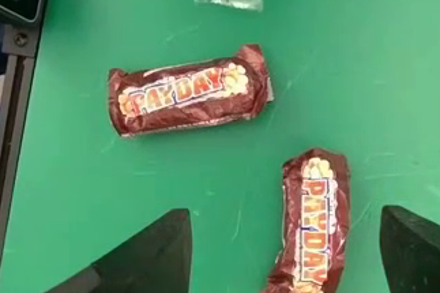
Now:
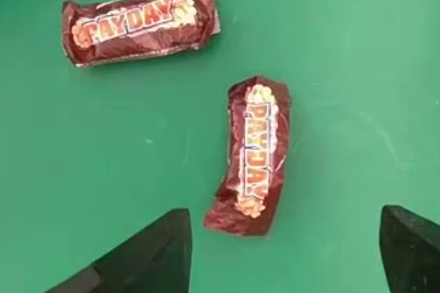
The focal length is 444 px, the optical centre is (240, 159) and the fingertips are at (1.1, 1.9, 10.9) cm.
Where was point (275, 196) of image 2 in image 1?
[334, 280]
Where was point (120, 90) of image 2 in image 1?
[167, 160]
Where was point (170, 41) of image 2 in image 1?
[221, 111]
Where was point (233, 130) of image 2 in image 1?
[288, 208]
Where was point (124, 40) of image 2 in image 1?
[172, 110]
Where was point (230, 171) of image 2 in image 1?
[285, 252]
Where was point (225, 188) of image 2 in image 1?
[279, 271]
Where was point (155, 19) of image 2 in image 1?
[205, 89]
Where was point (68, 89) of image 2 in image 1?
[114, 160]
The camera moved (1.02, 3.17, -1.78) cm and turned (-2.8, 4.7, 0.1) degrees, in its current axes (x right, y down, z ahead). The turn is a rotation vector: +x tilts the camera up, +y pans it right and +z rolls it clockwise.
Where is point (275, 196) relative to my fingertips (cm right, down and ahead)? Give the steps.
In image 1: (334, 280)
Lens distortion: small
Without the rotation = (334, 280) rotated by (2.8, -4.7, -0.1) degrees = (296, 255)
Disparity in y = 255 - 196 = 59 px
Pixels from centre = 255 - 159 = 96 px
Depth = (focal length · move down - pixels from centre · move ahead) / disparity = (444 · 3.17 - 96 · (-1.78)) / 59 = (1407.48 - (-170.88)) / 59 = 1578.36 / 59 = 26.8 cm
Right of the camera = (x - centre x) · depth / focal length = (275 - 240) · 26.8 / 444 = 2.1 cm
Down from the camera = (y - centre y) · depth / focal length = (196 - 159) · 26.8 / 444 = 2.2 cm
From the fingertips = (right, down, depth) - fingertips = (2.1, 2.2, 26.8) - (1.1, 1.9, 10.9) = (1.0, 0.3, 15.9) cm
Between the fingers? no
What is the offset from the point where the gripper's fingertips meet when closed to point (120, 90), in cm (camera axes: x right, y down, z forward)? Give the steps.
In image 1: (167, 160)
Lens distortion: small
Without the rotation = (167, 160) rotated by (2.8, -4.7, -0.1) degrees = (129, 138)
Disparity in y = 138 - 90 = 48 px
Pixels from centre = 138 - 159 = -21 px
Depth = (focal length · move down - pixels from centre · move ahead) / disparity = (444 · 3.17 - (-21) · (-1.78)) / 48 = (1407.48 - 37.38) / 48 = 1370.1 / 48 = 28.5 cm
Right of the camera = (x - centre x) · depth / focal length = (120 - 240) · 28.5 / 444 = -7.7 cm
Down from the camera = (y - centre y) · depth / focal length = (90 - 159) · 28.5 / 444 = -4.4 cm
From the fingertips = (right, down, depth) - fingertips = (-7.7, -4.4, 28.5) - (1.1, 1.9, 10.9) = (-8.8, -6.3, 17.6) cm
Between the fingers? no
